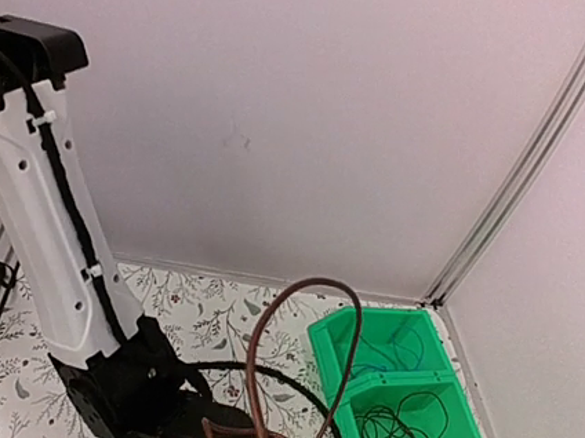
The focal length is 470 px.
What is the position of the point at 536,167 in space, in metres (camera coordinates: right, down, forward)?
(0.393, -0.084, 0.687)

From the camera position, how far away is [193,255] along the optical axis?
75.5 centimetres

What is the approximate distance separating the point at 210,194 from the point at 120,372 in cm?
42.4

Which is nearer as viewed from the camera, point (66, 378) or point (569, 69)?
point (66, 378)

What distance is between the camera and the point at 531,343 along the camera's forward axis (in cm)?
63.6

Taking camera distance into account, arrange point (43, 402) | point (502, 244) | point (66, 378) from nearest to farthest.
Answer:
1. point (66, 378)
2. point (43, 402)
3. point (502, 244)

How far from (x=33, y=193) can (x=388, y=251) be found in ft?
2.13

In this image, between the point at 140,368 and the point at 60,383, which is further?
the point at 60,383

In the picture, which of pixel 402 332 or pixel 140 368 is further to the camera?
pixel 402 332

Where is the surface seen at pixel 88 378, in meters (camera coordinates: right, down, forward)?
(-0.131, 0.104, 0.274)

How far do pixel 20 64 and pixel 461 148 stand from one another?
61.3 cm

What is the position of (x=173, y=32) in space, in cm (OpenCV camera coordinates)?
(-14.2, -22.8, 52.7)

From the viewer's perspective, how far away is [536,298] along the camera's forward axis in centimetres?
65.2

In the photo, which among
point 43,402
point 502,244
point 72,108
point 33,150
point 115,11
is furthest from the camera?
point 502,244

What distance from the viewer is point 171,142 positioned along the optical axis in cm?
62.5

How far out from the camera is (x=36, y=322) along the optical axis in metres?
0.53

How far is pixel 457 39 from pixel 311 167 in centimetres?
27.6

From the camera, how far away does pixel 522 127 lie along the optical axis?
0.67m

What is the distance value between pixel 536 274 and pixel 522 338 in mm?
100

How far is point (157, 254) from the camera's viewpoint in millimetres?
746

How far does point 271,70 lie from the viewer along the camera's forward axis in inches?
22.76

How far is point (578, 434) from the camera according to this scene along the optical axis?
19.91 inches

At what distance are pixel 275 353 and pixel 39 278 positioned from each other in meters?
0.42
